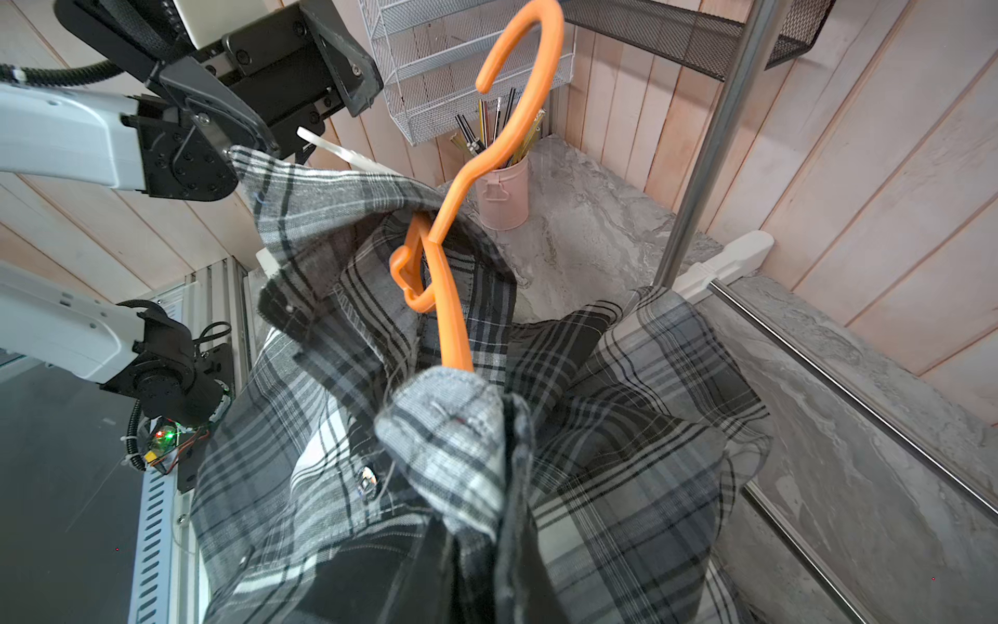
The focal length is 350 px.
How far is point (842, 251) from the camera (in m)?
0.430
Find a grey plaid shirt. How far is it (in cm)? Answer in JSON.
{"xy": [569, 505], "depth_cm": 21.6}
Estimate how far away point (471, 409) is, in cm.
8.5
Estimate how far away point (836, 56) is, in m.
0.373
